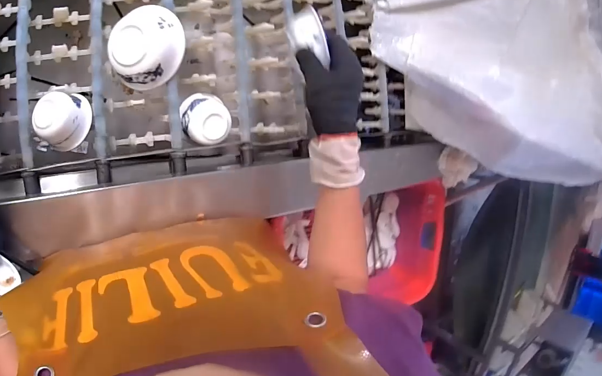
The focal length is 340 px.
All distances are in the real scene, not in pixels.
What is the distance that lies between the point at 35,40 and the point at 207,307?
2.495ft

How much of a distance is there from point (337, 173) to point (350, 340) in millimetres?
225

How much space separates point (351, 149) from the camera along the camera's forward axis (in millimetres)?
387

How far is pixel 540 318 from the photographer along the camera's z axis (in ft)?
5.522

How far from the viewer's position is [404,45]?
0.582 metres

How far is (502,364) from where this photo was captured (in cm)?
154.4

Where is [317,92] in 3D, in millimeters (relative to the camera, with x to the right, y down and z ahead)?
(22, -111, 384)

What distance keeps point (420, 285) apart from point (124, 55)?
94.7 centimetres

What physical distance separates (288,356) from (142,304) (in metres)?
0.105

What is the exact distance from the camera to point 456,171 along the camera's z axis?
72.9cm

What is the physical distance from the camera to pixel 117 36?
33.6cm

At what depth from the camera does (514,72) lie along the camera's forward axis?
2.059 ft

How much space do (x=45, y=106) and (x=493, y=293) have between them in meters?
1.996

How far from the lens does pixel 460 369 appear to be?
1737 mm

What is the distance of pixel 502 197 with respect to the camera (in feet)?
4.978

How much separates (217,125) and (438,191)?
686 millimetres

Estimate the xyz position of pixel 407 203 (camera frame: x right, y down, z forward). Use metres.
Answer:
(0.337, 0.048, 1.022)

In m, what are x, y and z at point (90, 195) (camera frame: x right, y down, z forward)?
(-0.253, 0.010, 0.350)
